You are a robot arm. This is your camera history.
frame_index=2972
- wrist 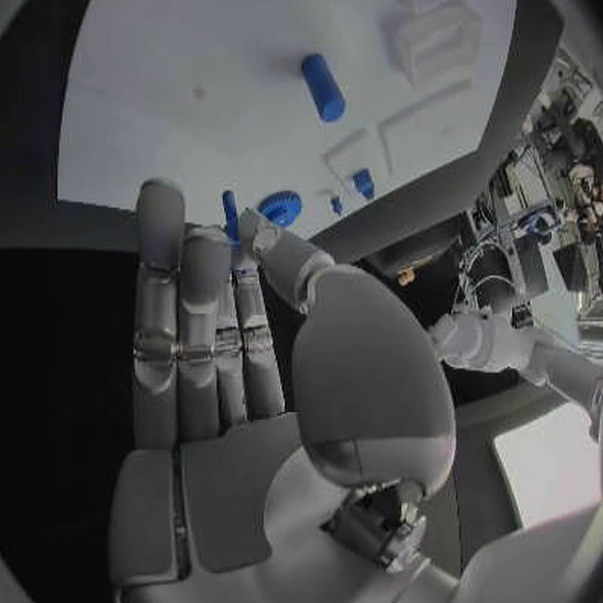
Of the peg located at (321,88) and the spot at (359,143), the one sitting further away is the spot at (359,143).
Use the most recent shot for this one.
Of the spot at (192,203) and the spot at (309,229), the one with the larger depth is the spot at (309,229).
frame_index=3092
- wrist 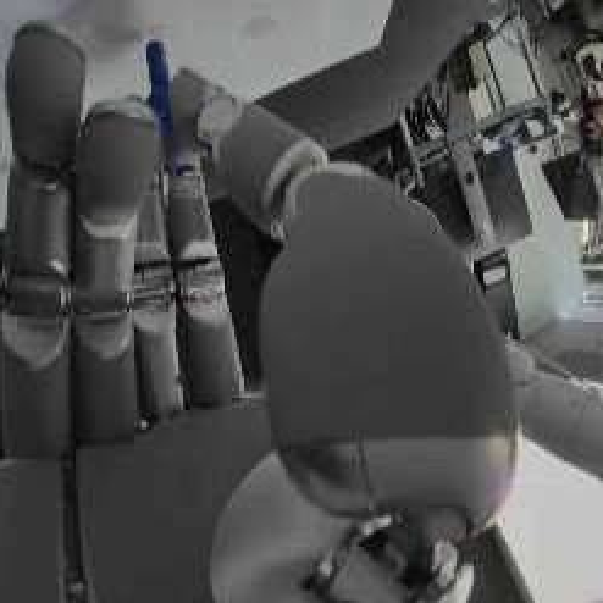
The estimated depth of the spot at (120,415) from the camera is 0.08 m.
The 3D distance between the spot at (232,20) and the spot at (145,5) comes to 0.05 m.
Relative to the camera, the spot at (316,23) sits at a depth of 0.16 m.
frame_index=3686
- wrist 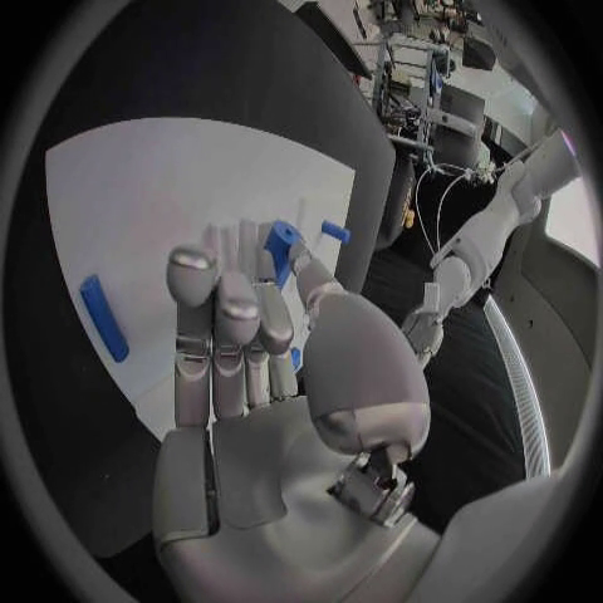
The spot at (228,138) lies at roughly 0.10 m from the camera.
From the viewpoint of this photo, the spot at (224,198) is 0.12 m away.
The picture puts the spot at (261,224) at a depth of 0.16 m.
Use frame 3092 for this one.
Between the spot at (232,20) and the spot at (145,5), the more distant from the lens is the spot at (232,20).
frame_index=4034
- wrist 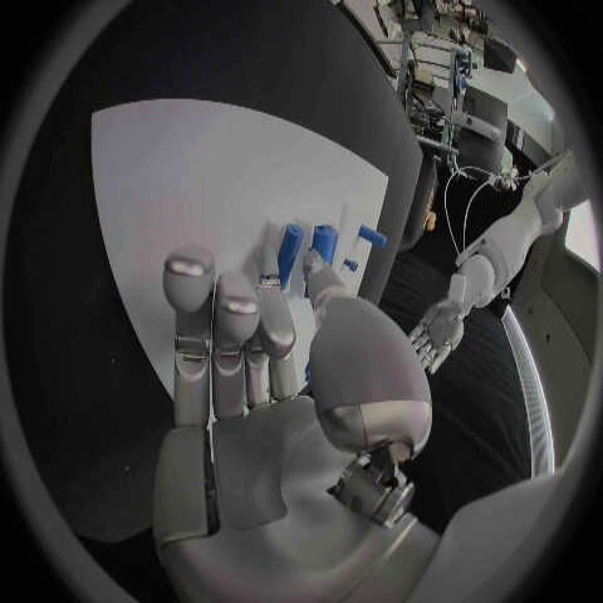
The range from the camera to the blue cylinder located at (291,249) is 0.14 m.
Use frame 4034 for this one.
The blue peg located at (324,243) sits 0.15 m from the camera.
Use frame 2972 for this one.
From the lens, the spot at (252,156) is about 0.17 m away.
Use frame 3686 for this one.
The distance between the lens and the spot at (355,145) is 0.25 m.
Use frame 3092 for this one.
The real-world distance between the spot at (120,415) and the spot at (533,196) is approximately 4.02 m.
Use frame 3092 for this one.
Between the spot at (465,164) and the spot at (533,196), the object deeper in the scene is the spot at (533,196).
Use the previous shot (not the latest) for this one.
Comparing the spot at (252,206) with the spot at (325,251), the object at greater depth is the spot at (325,251).
